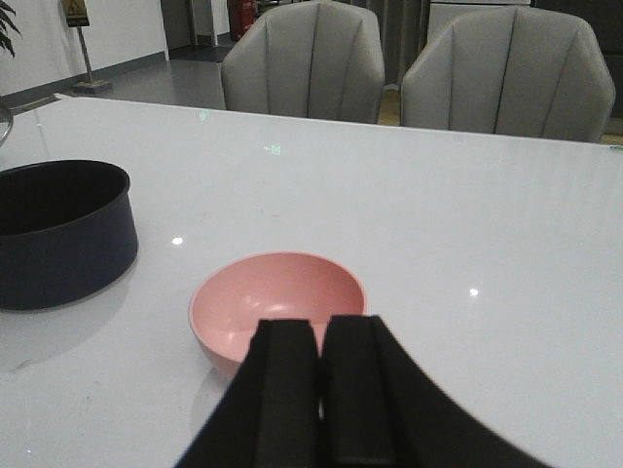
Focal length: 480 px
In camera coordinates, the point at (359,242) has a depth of 0.550 meters.
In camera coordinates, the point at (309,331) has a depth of 0.109 meters.
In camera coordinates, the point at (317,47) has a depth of 1.397 meters.
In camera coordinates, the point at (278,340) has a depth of 0.105 meters.
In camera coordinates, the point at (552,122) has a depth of 1.169 meters.
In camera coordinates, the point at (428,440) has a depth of 0.072 meters.
